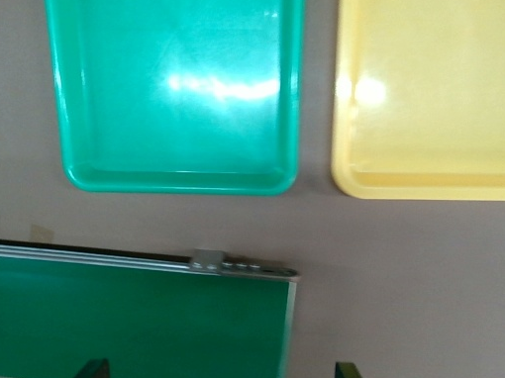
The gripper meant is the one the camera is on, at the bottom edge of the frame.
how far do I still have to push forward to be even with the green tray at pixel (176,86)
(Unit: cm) 26.9
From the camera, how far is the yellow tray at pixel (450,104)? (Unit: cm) 40.1
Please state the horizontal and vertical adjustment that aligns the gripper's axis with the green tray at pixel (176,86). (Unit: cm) left: 6.6; up: 18.6
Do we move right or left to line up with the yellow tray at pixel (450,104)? right
